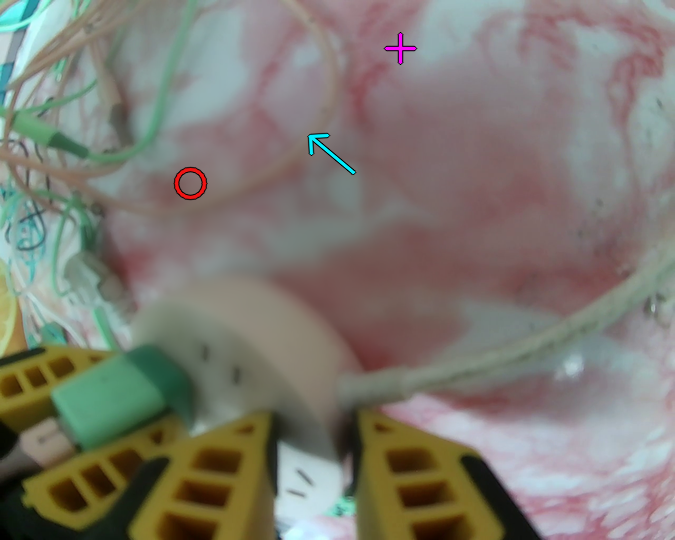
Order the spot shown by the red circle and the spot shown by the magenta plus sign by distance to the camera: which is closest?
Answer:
The spot shown by the magenta plus sign.
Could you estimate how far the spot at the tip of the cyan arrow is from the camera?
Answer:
Depth: 95 mm.
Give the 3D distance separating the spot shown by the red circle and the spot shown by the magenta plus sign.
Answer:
They're about 88 mm apart.
